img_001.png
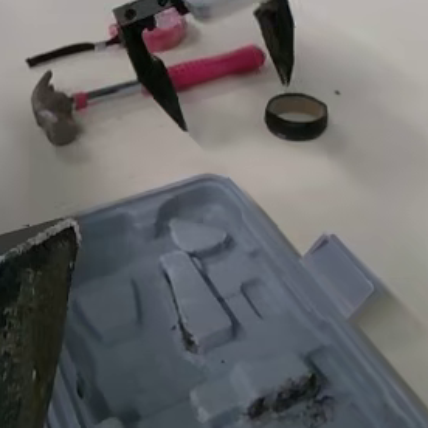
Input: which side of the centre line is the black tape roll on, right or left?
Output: right
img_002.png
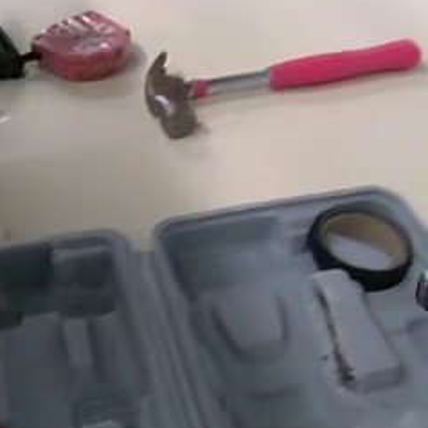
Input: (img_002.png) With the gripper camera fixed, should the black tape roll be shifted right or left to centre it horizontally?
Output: left
